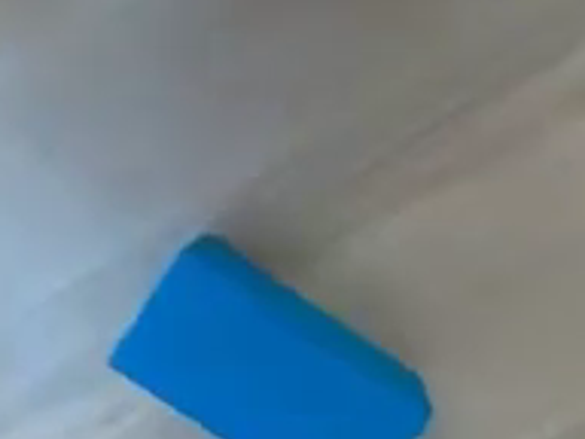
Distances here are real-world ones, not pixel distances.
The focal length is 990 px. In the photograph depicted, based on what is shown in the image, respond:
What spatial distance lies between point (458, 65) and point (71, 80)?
0.268 ft

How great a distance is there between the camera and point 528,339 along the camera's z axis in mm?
218

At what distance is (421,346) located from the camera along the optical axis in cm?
22.0

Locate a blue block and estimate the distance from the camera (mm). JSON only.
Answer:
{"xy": [269, 370], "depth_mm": 193}

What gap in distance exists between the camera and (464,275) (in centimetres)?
21.7

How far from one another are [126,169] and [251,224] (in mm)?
29

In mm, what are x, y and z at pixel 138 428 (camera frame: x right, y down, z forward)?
(-34, 48, 226)

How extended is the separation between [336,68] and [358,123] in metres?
0.01

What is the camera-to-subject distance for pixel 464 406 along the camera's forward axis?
0.22m

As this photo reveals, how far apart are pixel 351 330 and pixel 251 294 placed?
0.03 meters

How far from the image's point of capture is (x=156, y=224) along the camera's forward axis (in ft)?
0.73

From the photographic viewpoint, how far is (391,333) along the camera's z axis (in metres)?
0.22

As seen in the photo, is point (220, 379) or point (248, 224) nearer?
point (220, 379)

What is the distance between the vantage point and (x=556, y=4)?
21.1 cm

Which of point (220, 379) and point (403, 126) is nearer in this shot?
point (220, 379)

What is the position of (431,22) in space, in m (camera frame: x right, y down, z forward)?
(0.030, -0.041, 0.213)

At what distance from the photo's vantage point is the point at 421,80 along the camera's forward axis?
0.703 ft
